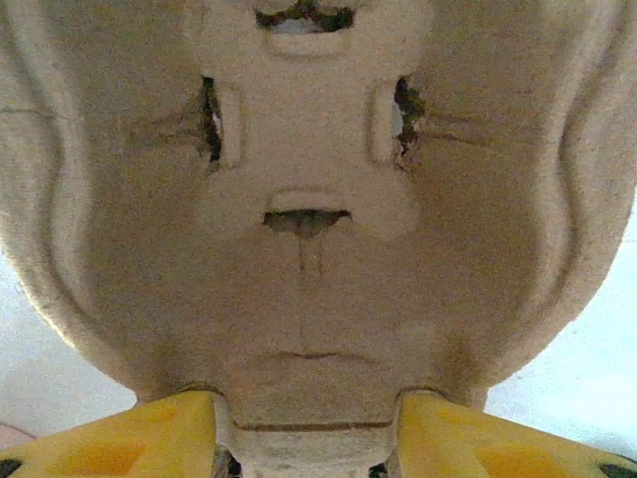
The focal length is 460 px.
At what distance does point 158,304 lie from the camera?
0.09 meters

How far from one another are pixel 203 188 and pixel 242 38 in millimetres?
36

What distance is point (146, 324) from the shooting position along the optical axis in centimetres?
8.7

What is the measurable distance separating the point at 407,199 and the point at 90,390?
131 mm

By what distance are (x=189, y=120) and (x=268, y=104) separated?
0.064 ft

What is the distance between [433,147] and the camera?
0.341 feet

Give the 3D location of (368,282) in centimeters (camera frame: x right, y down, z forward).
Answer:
(1.1, 1.0, 10.0)

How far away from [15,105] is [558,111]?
3.38 inches

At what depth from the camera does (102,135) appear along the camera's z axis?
0.254 ft

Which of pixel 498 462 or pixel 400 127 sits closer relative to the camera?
pixel 498 462

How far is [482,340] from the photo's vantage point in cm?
8.8

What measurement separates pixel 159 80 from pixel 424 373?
7.9 centimetres

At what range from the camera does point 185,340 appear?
0.09 meters

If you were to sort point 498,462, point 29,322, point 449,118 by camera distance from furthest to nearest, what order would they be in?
1. point 29,322
2. point 449,118
3. point 498,462

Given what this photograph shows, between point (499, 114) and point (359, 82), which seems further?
point (359, 82)

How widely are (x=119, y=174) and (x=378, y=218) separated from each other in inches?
2.46

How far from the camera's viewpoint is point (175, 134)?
0.321 ft

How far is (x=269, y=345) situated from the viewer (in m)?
0.09

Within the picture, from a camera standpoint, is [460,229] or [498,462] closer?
[498,462]

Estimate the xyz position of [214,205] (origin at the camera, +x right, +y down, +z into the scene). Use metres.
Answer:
(-0.026, -0.008, 0.113)

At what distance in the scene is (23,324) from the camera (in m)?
0.15

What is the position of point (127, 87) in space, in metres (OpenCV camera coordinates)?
(-0.035, -0.028, 0.083)

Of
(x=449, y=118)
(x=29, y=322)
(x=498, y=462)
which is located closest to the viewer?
(x=498, y=462)
